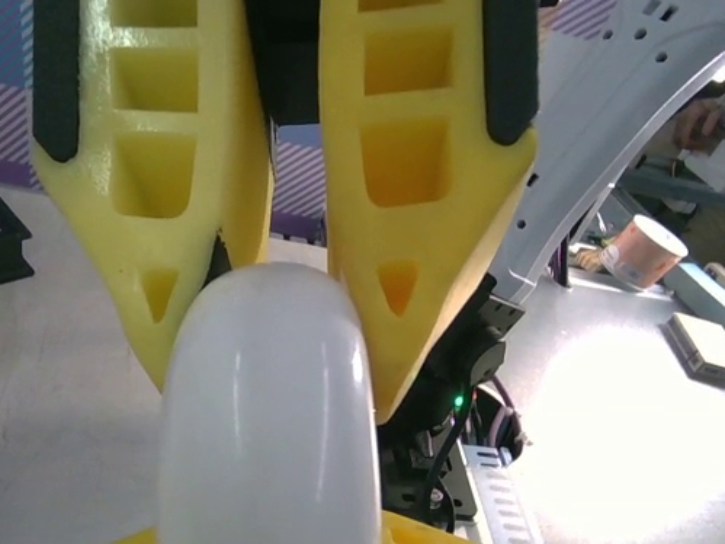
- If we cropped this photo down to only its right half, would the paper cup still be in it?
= yes
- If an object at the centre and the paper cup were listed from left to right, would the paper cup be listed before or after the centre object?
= after
